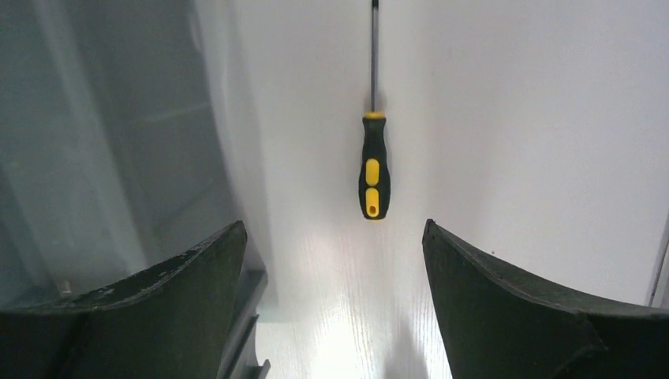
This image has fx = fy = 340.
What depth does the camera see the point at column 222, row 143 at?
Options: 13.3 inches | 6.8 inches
13.3 inches
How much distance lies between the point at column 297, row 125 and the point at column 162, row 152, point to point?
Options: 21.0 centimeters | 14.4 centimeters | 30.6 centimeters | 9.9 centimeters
14.4 centimeters
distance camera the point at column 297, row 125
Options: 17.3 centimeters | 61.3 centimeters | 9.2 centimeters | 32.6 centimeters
32.6 centimeters
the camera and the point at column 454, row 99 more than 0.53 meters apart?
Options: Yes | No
No
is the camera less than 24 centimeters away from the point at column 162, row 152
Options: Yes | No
No
